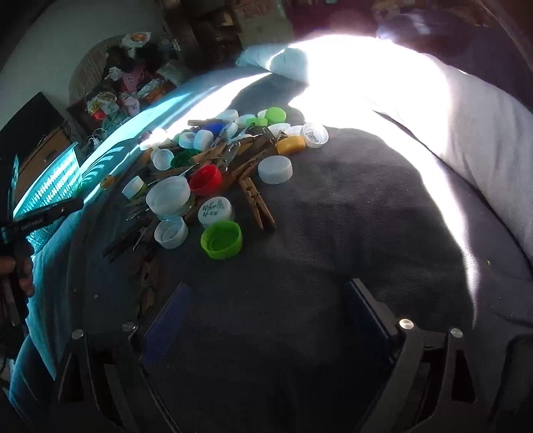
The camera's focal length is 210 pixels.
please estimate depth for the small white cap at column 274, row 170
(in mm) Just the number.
177
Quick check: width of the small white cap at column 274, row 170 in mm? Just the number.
31
